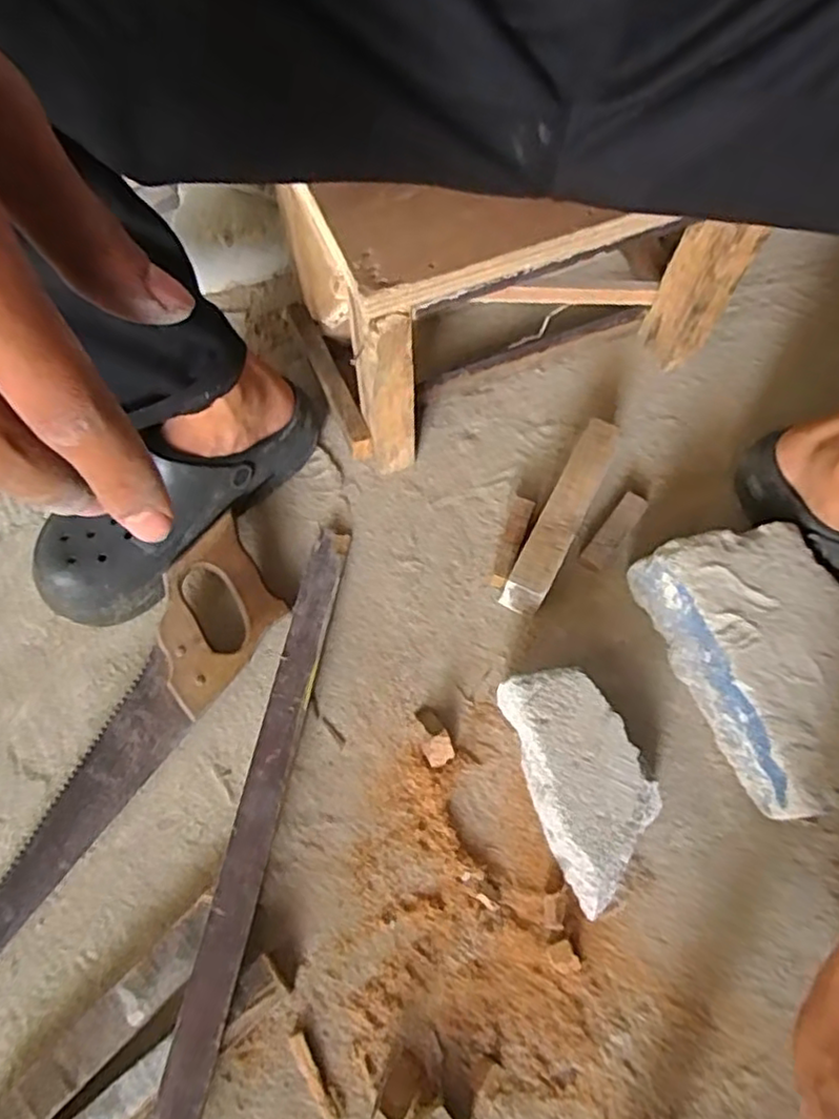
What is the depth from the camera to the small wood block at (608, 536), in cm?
58.6
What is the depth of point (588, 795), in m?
0.451
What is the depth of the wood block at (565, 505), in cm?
57.7
